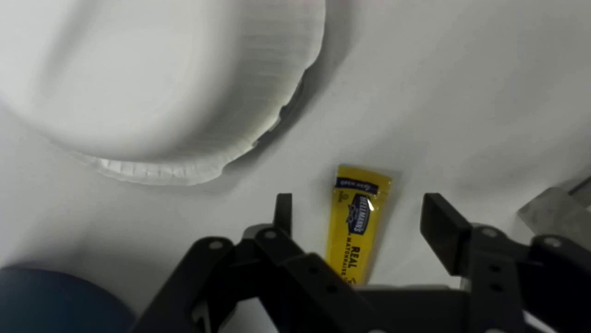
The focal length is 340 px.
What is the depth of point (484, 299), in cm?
8.2
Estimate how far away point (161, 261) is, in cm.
21.5
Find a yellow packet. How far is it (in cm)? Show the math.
Location: (362, 186)
Edge pixels: (330, 220), (376, 232)
Size in pixels = √((376 - 330)² + (232 - 220)²) = 48 px
True size ≈ 2.5 cm
Depth = focal length × true size / size in pixels = 340 × 2.5 / 48 = 17.7 cm
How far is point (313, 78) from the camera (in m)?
0.157
